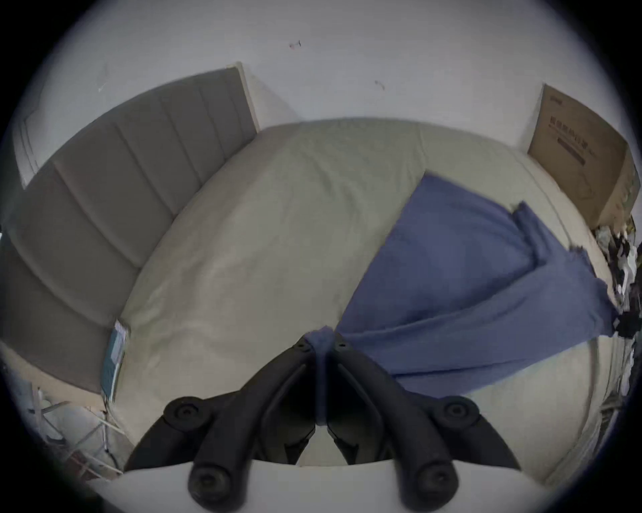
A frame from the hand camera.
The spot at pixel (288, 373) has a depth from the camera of 69 millimeters.
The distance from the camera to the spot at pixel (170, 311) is 228 millimeters.
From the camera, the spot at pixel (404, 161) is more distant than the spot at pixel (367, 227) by 118 millimeters.
